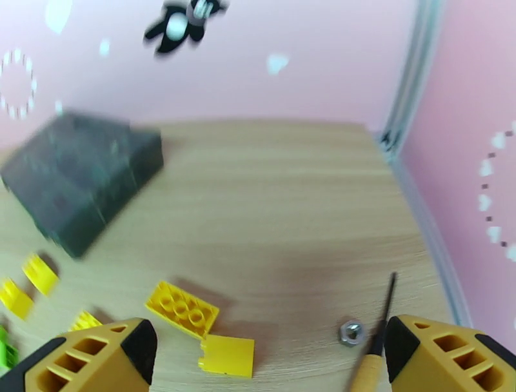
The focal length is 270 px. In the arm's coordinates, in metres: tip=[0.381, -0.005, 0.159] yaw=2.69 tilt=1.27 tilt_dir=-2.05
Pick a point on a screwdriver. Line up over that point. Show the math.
Screwdriver: at (376, 345)
Where the gripper would land: (260, 383)
Error right in the picture: about 0.107 m
Error up in the picture: about 0.025 m
Picture right, in the arm's axes = (cos(yaw), sin(yaw)) = (cos(2.69), sin(2.69)) = (-0.900, 0.436)
Picture up, in the arm's axes = (-sin(yaw), cos(yaw)) = (-0.436, -0.900)
Move = error right * picture right + error up * picture up = 0.107 * (-0.900, 0.436) + 0.025 * (-0.436, -0.900) = (-0.107, 0.024) m
New position = tip + move = (0.381, -0.005) + (-0.107, 0.024) = (0.274, 0.019) m
Distance to move = sqrt((-0.107)^2 + 0.024^2) = 0.110 m
Lined up to begin with (within 0.02 m)? 0.110 >= 0.02, so no
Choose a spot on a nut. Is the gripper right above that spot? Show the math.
Nut: at (351, 333)
Where the gripper would land: (260, 383)
Error right in the picture: about 0.086 m
Error up in the picture: about 0.044 m
Picture right, in the arm's axes = (cos(yaw), sin(yaw)) = (cos(2.69), sin(2.69)) = (-0.900, 0.436)
Picture up, in the arm's axes = (-sin(yaw), cos(yaw)) = (-0.436, -0.900)
Move = error right * picture right + error up * picture up = 0.086 * (-0.900, 0.436) + 0.044 * (-0.436, -0.900) = (-0.097, -0.002) m
New position = tip + move = (0.381, -0.005) + (-0.097, -0.002) = (0.284, -0.007) m
Distance to move = sqrt((-0.097)^2 + (-0.002)^2) = 0.097 m
Lined up (within 0.02 m)? 0.097 >= 0.02, so no
